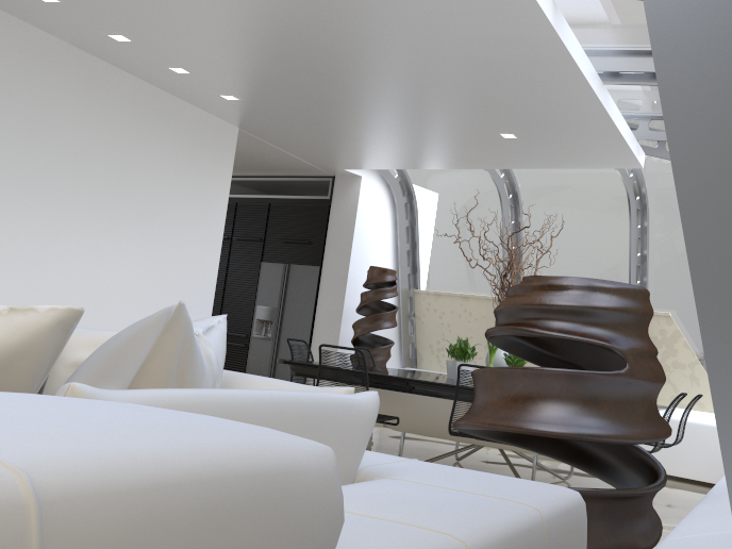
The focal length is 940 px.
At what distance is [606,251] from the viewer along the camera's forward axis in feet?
33.5

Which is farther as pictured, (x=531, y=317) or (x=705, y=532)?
(x=531, y=317)

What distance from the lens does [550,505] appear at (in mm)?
1918

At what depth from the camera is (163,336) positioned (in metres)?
1.48

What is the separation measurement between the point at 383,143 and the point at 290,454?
8417 millimetres

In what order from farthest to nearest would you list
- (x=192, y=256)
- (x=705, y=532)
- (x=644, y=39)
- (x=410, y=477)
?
(x=192, y=256) → (x=644, y=39) → (x=410, y=477) → (x=705, y=532)

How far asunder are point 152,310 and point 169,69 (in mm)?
2153

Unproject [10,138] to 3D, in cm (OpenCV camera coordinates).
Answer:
(-253, -96, 697)

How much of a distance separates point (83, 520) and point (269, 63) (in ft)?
22.0

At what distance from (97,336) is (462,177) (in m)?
9.29

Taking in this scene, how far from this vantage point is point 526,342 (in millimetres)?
3105

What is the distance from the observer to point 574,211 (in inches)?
410

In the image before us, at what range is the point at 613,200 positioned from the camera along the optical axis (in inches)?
396

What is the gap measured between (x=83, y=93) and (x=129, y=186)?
902 millimetres

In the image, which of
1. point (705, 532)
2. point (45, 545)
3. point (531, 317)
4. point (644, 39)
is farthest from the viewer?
point (644, 39)

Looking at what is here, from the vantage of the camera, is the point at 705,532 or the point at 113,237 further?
the point at 113,237

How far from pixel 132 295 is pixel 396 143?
283 centimetres

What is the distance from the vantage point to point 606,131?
295 inches

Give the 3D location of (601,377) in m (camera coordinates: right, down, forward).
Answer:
(0.66, 0.29, 2.60)

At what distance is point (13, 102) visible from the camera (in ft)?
22.9

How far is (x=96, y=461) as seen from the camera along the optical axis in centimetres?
68

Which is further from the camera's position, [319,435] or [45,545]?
[319,435]

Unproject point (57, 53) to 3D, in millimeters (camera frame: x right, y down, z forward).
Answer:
(-2293, -1644, 7319)
